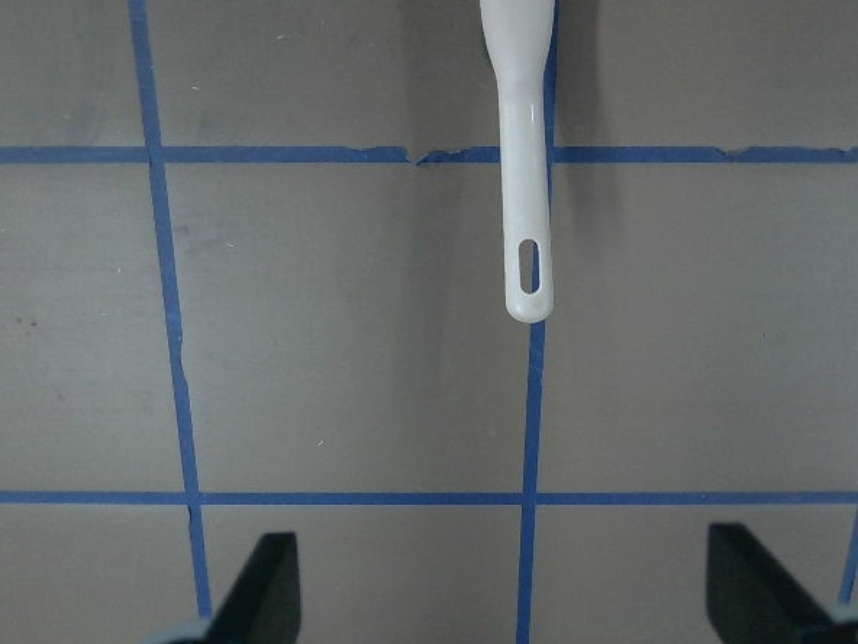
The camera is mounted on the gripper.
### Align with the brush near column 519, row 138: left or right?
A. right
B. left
A

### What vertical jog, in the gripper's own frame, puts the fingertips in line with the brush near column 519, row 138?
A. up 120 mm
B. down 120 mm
A

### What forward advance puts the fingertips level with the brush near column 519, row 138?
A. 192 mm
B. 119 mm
A

